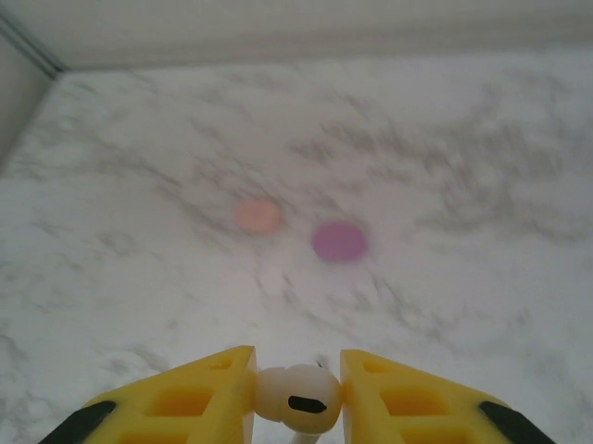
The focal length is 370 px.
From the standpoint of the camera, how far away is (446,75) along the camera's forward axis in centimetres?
48.4

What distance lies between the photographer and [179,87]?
0.63m

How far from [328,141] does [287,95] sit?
0.12 meters

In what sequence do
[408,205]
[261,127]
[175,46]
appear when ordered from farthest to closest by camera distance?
[175,46] → [261,127] → [408,205]

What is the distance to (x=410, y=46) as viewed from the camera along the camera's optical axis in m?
0.53

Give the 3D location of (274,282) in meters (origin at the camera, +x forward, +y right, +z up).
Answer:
(0.424, -0.025, -0.067)

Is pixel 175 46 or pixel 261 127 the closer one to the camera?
pixel 261 127

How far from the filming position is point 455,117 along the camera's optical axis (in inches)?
17.81

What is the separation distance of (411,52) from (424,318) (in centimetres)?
37.7

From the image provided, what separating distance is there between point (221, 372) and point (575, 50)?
57.1 centimetres

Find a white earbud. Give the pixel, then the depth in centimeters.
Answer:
(298,400), 8.4 centimeters

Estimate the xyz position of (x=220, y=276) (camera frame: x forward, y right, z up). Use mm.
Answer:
(447, -92, -63)

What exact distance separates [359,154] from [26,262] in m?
0.52

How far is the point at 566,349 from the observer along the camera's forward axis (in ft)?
1.05

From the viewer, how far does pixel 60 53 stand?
74.9cm

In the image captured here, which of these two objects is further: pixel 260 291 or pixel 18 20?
pixel 18 20

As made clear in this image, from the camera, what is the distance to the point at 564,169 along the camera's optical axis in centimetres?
38.8

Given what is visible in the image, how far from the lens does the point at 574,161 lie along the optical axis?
15.31 inches
